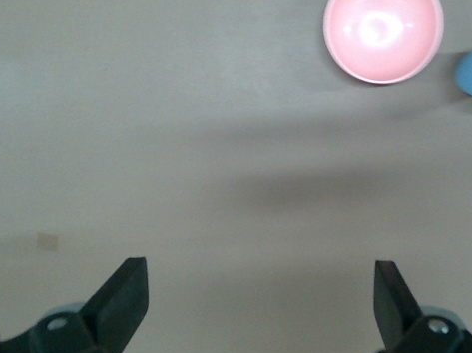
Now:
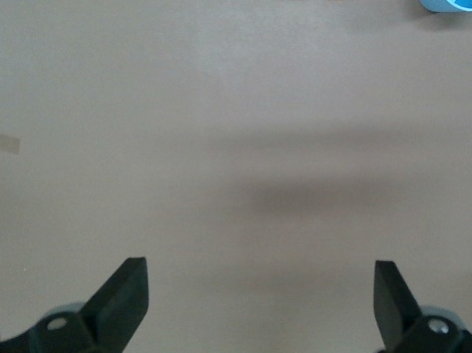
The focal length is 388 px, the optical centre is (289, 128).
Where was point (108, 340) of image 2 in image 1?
on the gripper
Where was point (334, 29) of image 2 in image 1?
[372, 117]
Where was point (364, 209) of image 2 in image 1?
hidden
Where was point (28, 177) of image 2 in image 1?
[67, 275]
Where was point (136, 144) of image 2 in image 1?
[175, 238]
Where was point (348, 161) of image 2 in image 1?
[392, 246]
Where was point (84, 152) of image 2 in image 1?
[123, 248]
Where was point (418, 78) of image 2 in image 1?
[460, 161]
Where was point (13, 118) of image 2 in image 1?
[52, 217]
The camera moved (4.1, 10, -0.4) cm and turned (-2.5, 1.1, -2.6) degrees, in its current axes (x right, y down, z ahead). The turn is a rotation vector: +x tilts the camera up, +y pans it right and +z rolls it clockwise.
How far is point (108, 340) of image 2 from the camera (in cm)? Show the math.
Same point in image 1: it moves with the camera, so can't triangulate
Estimated depth ≈ 11.7 cm
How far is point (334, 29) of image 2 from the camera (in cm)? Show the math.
Same point in image 1: (372, 117)
Lens distortion: small
With the camera's turn undone = (372, 117) rotated by (2.5, -1.1, 2.6) degrees = (365, 104)
Disparity in y = 104 - 29 = 75 px
Pixels from centre = 104 - 128 = -24 px
Depth = (focal length * move down - pixels from centre * move ahead) / disparity = (388 * 10 - (-24) * (-0.4)) / 75 = (3880 - 9.6) / 75 = 3870.4 / 75 = 51.6 cm
